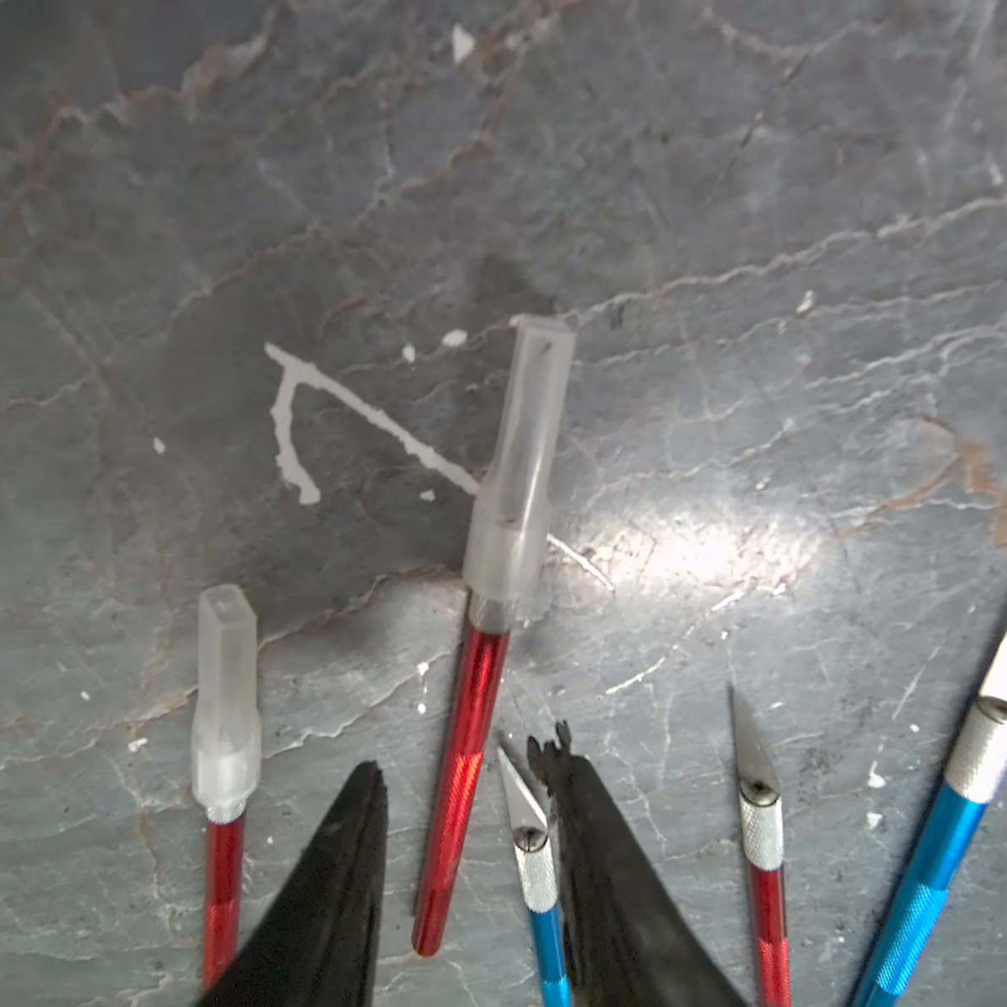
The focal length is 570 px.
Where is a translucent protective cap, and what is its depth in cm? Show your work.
Position in the image: (508, 533)
Edges: (497, 601), (545, 318)
Apparent size = √((545 − 497)² + (601 − 318)²) = 287 px
Actual size ≈ 4.5 cm
Depth = focal length × actual size / apparent size = 570 × 4.5 / 287 = 8.9 cm
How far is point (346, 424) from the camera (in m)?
0.09
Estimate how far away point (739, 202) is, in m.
0.08
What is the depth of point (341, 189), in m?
0.08
